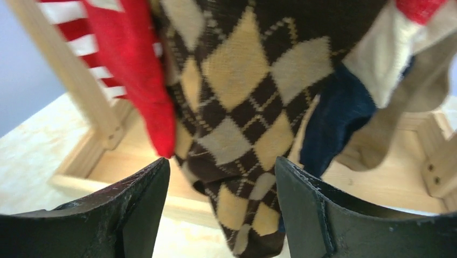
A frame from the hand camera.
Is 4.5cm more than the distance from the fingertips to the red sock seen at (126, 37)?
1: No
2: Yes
1
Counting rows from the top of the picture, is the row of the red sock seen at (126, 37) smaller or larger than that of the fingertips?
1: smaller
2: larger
1
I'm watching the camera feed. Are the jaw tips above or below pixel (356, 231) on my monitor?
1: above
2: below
1
